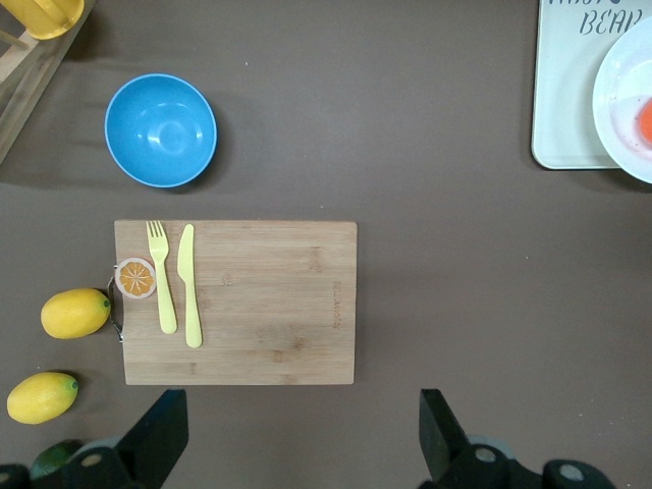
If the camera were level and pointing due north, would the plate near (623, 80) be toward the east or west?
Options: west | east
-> east
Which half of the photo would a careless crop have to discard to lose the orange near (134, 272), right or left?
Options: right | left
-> left
